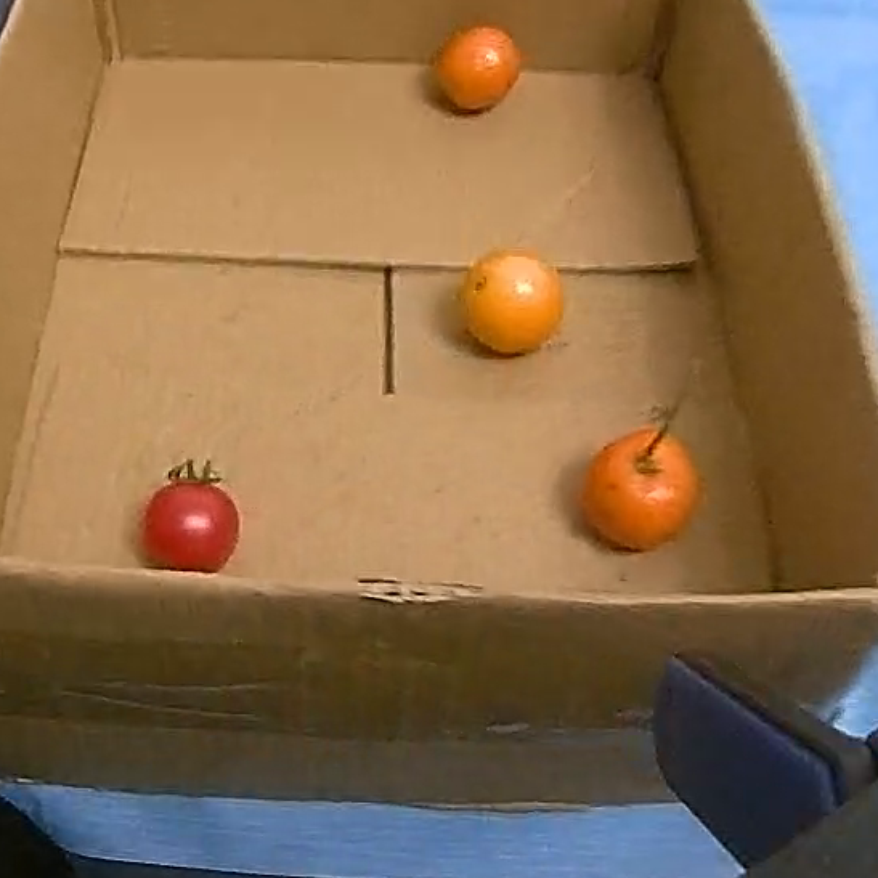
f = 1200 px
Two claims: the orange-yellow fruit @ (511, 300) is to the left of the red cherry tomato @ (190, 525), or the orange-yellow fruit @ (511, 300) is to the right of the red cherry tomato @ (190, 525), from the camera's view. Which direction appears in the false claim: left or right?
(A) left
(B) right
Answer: A
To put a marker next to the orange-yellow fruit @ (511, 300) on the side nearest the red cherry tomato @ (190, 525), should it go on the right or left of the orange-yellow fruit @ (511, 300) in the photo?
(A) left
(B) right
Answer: A
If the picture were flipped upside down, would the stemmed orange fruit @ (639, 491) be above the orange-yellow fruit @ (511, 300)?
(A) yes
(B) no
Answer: A
